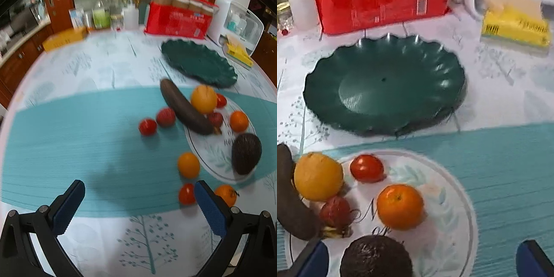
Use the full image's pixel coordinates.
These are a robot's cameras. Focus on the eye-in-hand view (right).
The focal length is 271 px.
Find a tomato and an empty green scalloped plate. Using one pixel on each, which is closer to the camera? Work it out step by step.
Tomato: pixel (367, 167), depth ≈ 28.4 cm
Empty green scalloped plate: pixel (384, 85), depth ≈ 39.2 cm
Compare the depths: 28.4 < 39.2
Closer to the camera: tomato
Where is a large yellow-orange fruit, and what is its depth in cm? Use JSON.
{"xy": [318, 175], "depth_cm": 25.4}
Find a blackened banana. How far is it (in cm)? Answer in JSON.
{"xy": [289, 192], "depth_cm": 26.3}
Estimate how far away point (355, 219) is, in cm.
27.5
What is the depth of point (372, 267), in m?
0.195
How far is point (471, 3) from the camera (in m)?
0.520
